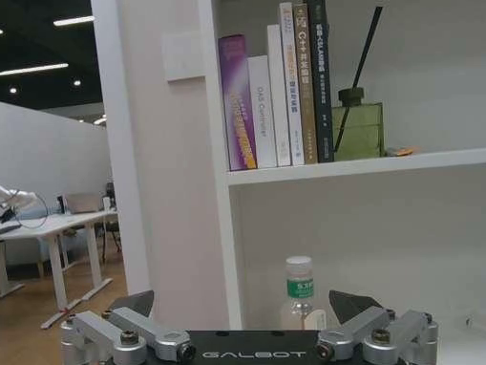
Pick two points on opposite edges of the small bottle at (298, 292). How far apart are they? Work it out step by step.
Actual size ≈ 3.9 cm
Edge pixels: (288, 292), (313, 294)
Size in the image = √((313 − 288)² + (294 − 292)²) = 25 px
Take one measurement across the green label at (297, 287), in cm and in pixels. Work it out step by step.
Actual size ≈ 3.9 cm
Edge pixels: (288, 288), (313, 287)
Size in the image = √((313 − 288)² + (288 − 287)²) = 25 px
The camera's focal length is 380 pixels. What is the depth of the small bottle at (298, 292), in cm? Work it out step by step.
Depth = focal length × actual size / size in the image = 380 × 3.9 / 25 = 59.3 cm
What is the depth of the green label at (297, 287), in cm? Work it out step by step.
Depth = focal length × actual size / size in the image = 380 × 3.9 / 25 = 59.3 cm
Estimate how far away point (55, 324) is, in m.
2.864
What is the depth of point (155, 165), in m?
0.797
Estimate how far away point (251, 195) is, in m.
0.778
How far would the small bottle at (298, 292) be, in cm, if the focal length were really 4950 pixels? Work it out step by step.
Depth = focal length × actual size / size in the image = 4950 × 3.9 / 25 = 772.2 cm
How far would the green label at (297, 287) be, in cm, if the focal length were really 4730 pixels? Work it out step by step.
Depth = focal length × actual size / size in the image = 4730 × 3.9 / 25 = 737.9 cm
